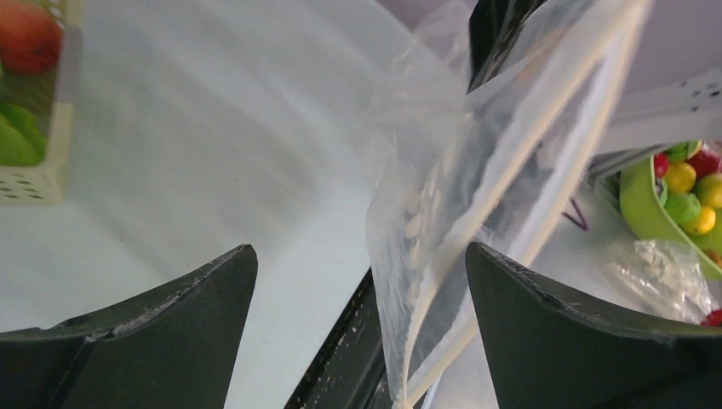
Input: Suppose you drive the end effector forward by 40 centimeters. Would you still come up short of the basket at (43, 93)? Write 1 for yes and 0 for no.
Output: 0
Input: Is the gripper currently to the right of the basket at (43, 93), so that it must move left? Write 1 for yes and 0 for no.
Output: 1
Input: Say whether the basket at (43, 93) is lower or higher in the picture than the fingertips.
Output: higher
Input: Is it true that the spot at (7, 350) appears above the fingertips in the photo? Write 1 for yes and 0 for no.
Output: 0
